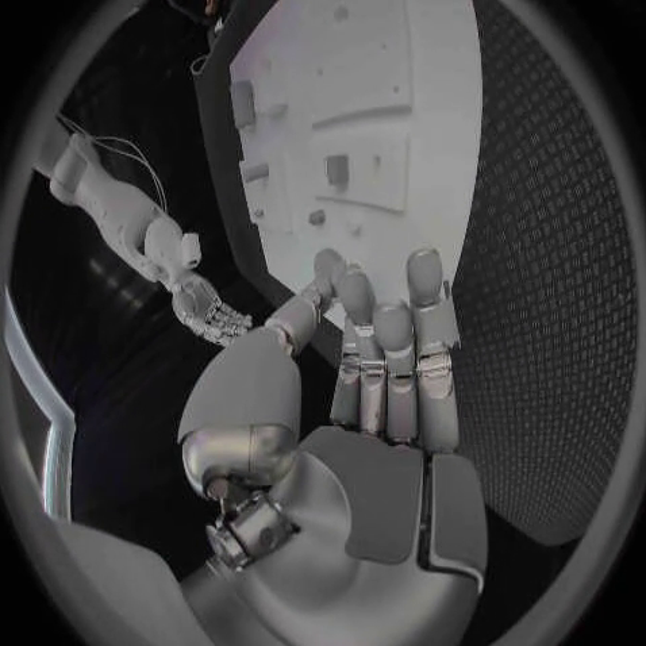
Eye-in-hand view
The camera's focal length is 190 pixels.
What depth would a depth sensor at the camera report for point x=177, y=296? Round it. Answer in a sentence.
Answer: The distance between the lens and point x=177, y=296 is 11 inches.
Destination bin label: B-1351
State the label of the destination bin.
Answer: The destination bin's label is B-1351.
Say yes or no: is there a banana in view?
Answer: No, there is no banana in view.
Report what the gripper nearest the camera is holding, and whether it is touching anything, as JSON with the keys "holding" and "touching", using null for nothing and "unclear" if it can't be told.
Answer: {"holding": null, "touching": "unclear"}
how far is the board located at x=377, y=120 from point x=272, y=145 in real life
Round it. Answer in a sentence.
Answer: The straight-line distance between point x=272, y=145 and the board located at x=377, y=120 is 7 inches.
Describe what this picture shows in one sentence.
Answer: A fisheye view shows a grey robotic hand with its fingers extended towards a pale board with small blocks and raised parts on it, with another robotic arm at the left and a dark textured surface at the right.
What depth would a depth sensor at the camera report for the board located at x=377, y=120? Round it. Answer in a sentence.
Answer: Along the camera's viewing axis, the board located at x=377, y=120 is 4 inches out.
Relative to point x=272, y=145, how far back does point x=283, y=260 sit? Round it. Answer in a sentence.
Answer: The depth of point x=283, y=260 exceeds that of point x=272, y=145 by 5 inches.
